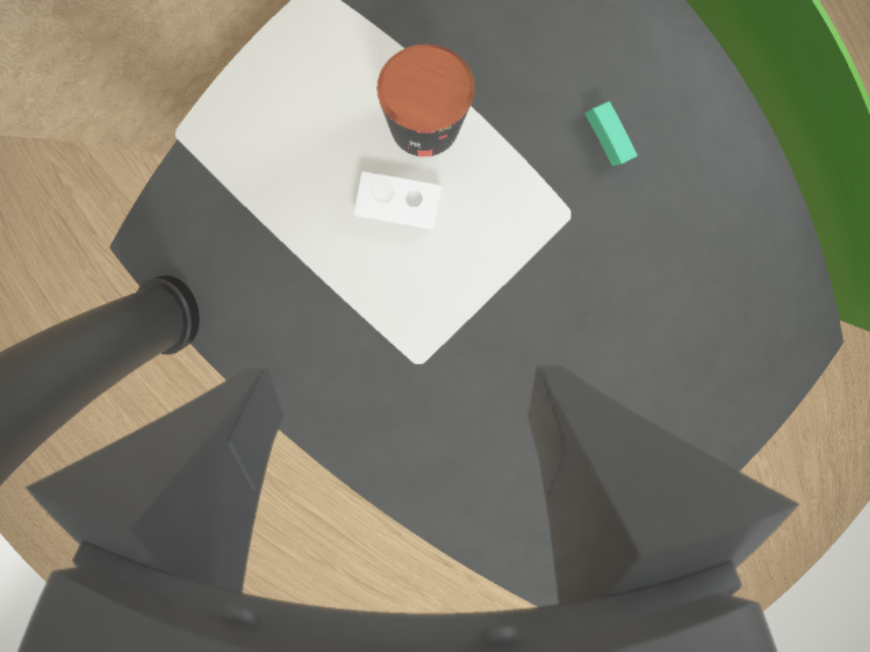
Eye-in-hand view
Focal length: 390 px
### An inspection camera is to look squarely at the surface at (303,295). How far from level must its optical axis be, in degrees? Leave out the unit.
90

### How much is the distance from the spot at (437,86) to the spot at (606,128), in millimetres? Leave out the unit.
199

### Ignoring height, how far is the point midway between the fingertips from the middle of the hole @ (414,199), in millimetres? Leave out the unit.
61

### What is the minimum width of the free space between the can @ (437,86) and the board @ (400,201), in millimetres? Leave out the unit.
25

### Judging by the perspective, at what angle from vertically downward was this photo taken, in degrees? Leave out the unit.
16

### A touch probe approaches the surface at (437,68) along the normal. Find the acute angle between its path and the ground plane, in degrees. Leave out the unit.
90

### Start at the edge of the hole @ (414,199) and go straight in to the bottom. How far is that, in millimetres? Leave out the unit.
11

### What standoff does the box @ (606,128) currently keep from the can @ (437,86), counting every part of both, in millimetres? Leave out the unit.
132

